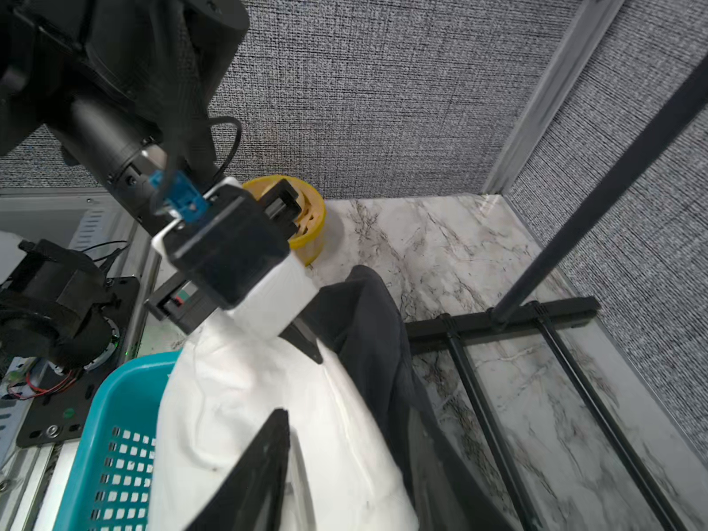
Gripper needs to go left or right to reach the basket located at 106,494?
left
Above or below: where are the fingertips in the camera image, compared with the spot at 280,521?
above
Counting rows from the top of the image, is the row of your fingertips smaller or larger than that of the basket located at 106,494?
smaller
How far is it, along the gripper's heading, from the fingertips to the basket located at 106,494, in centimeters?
6.8
